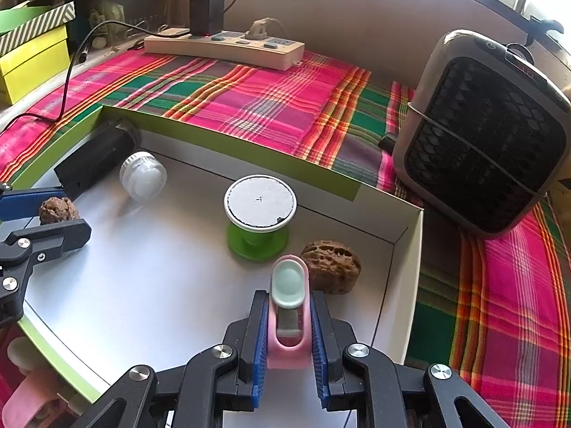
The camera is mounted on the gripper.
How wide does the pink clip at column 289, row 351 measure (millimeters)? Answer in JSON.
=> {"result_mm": 17}
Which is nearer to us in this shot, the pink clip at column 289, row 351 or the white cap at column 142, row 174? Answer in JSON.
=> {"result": "pink clip"}
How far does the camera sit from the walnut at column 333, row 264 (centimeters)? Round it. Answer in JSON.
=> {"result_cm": 12}
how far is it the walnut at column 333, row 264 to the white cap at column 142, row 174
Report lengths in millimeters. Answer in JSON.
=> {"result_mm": 116}
